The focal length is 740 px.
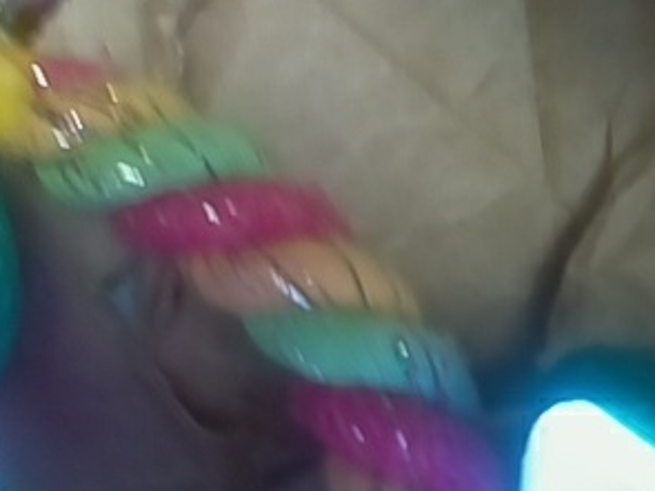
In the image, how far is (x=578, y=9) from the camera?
0.380 feet

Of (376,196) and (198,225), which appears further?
(376,196)

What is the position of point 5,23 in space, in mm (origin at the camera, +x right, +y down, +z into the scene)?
(-45, -31, 95)

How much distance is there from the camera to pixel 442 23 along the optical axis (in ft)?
0.371

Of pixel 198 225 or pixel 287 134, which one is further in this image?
pixel 287 134

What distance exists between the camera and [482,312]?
12.5 centimetres

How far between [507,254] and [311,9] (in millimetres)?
51

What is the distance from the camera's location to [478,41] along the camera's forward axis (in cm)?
11.5

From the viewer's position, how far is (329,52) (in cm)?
11.0

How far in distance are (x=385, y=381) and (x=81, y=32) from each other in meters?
0.062

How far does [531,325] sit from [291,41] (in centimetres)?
6.2

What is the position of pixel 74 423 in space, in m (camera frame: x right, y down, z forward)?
(-0.036, 0.026, 0.105)

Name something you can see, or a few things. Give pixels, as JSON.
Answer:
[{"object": "multicolored rope", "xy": [296, 347]}]

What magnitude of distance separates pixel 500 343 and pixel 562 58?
1.86 inches

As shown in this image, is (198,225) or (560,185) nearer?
(198,225)

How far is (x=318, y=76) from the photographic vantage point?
0.110 m

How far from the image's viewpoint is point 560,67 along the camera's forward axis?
4.66 inches

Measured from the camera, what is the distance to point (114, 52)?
100 mm
